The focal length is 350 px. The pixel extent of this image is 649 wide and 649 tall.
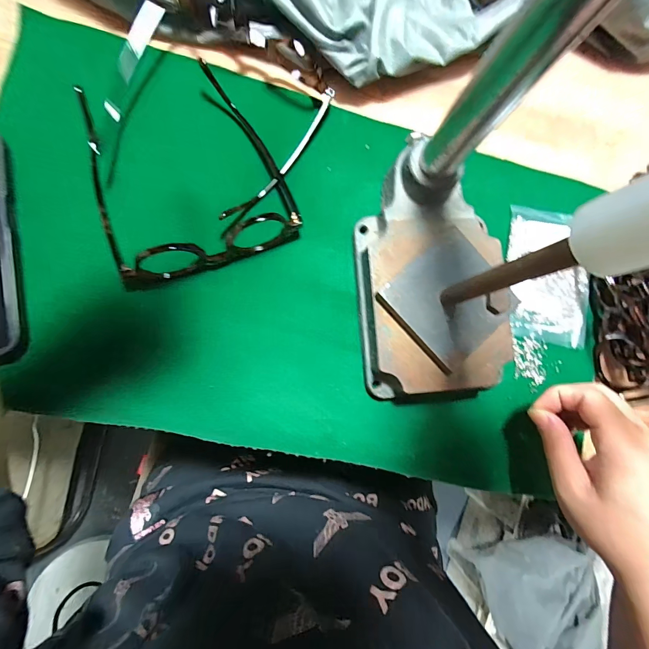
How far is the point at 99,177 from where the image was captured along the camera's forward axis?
0.27 m

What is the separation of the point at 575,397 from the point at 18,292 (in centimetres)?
39.2

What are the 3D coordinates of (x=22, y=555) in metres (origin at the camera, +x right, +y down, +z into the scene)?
(-0.167, 0.128, 0.193)

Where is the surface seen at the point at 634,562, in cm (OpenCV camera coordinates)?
(17.9, 13.8, 20.1)

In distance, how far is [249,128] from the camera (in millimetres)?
284

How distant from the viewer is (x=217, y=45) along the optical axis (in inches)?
11.59

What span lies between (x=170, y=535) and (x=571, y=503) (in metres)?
0.31

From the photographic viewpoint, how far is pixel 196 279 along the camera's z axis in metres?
0.27

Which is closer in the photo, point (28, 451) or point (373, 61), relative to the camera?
point (373, 61)

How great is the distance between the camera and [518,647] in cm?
70.8

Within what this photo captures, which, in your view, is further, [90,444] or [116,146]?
[90,444]

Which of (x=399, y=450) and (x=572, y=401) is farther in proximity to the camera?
(x=399, y=450)

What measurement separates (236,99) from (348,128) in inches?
3.75

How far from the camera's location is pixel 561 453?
0.24 metres

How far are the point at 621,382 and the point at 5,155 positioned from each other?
0.53m

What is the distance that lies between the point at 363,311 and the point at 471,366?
0.09 m

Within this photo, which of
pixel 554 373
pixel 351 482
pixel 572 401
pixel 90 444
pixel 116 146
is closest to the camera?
pixel 572 401

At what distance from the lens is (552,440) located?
241 mm

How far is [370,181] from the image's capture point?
300 millimetres

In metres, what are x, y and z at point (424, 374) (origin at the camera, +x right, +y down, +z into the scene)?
(0.074, 0.037, 0.257)

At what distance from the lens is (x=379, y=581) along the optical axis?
0.24 m

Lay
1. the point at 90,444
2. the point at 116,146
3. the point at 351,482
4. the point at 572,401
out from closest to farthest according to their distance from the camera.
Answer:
the point at 572,401 < the point at 116,146 < the point at 351,482 < the point at 90,444

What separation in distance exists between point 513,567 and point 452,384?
737 mm
